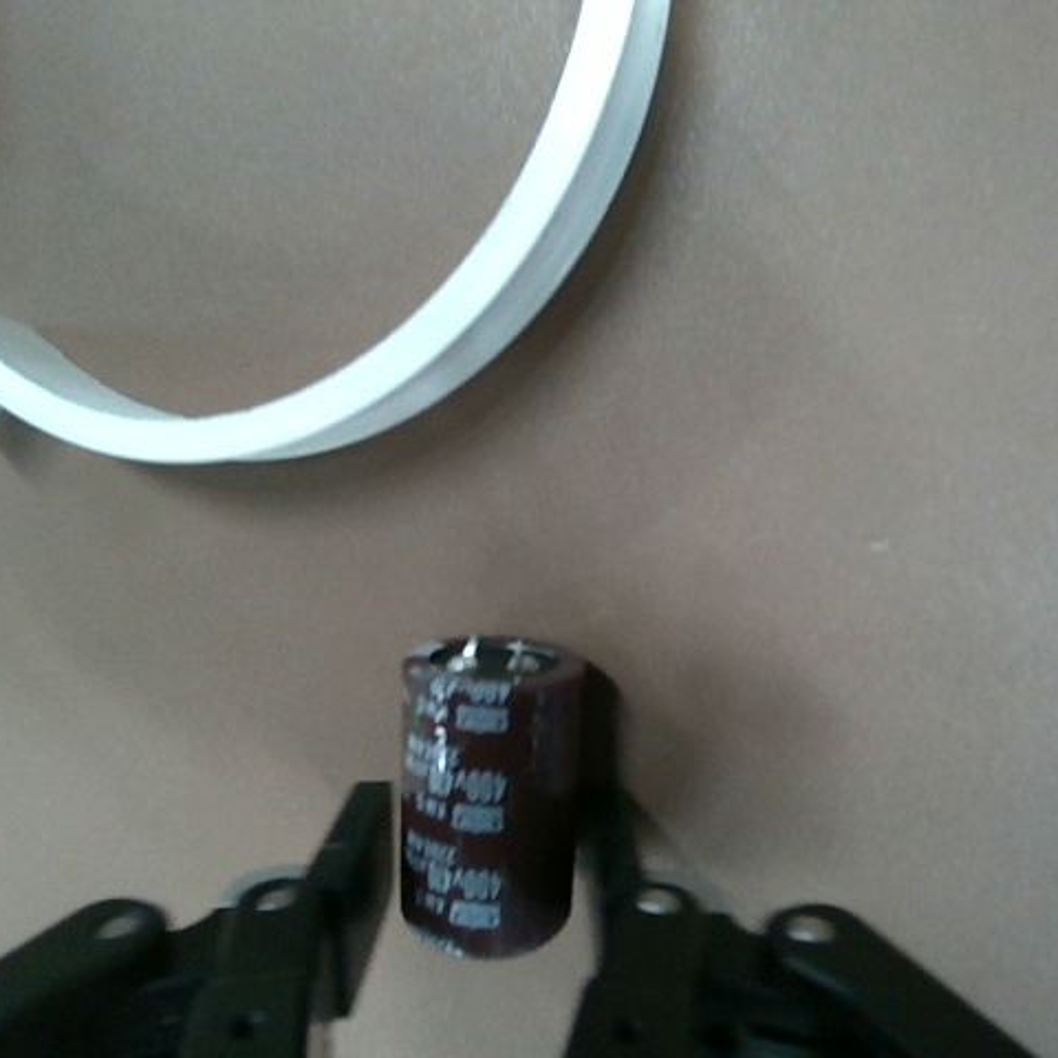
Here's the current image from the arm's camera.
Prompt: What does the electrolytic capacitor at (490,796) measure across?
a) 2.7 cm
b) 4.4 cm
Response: a)

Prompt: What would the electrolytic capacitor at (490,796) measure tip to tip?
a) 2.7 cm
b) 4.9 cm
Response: b)

